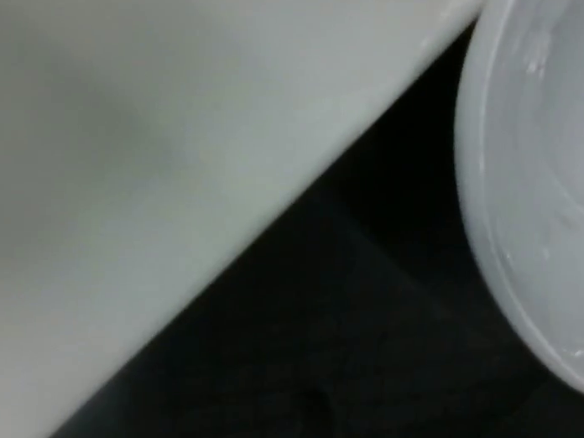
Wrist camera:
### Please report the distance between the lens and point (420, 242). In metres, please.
About 0.161 meters.

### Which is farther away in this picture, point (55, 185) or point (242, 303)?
Point (242, 303).

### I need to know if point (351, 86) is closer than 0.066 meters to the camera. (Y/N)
N.

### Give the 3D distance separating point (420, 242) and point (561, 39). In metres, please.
About 0.047 meters.

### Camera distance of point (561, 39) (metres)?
About 0.147 meters.

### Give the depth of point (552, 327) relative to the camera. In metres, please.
About 0.174 meters.

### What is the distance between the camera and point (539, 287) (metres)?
About 0.168 meters.

